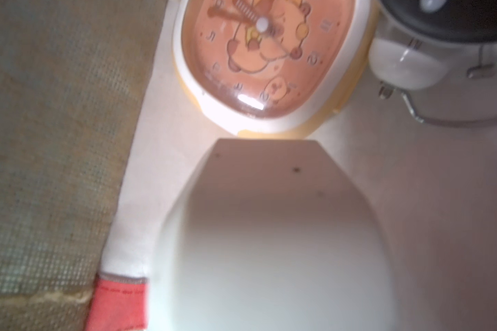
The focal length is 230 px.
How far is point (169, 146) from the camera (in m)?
0.132
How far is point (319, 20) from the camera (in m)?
0.113
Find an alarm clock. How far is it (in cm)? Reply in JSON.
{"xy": [273, 31], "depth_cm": 12.0}
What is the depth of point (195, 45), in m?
0.131
